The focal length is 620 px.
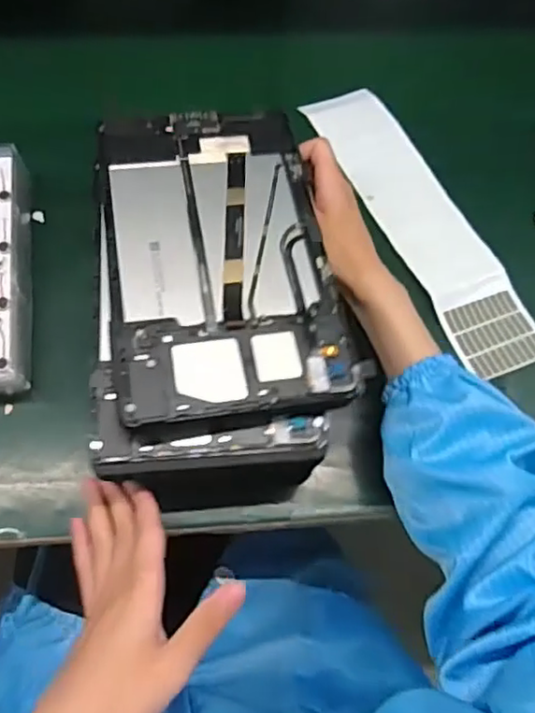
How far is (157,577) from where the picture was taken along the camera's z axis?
0.383 m

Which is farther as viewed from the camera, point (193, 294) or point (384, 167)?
point (384, 167)

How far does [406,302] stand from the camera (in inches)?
19.16

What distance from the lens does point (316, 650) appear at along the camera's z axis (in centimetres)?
54.3

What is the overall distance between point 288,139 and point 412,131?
20.8 cm

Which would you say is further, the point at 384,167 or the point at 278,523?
the point at 384,167

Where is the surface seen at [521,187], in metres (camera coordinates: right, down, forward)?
(0.237, -0.161, 0.593)

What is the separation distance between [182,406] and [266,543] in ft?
0.908

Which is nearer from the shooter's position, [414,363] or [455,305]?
[414,363]

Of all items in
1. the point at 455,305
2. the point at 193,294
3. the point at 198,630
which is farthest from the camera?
the point at 455,305

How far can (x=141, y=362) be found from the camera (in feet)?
1.266

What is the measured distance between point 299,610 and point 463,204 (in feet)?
1.318

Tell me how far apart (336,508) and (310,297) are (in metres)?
0.163

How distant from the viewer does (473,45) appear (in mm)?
574

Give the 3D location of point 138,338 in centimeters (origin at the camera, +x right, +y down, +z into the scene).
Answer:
(-8.2, -1.2, 39.1)

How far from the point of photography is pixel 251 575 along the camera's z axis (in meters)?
0.601

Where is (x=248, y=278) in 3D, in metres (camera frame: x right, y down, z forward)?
(-0.014, -0.055, 0.424)

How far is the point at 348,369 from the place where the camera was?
406 mm

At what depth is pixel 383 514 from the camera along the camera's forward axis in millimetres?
477

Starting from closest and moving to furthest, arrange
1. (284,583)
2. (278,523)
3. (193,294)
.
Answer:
1. (193,294)
2. (278,523)
3. (284,583)

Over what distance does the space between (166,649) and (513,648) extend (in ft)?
0.608

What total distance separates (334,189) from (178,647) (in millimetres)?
341

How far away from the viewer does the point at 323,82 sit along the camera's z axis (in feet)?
2.126
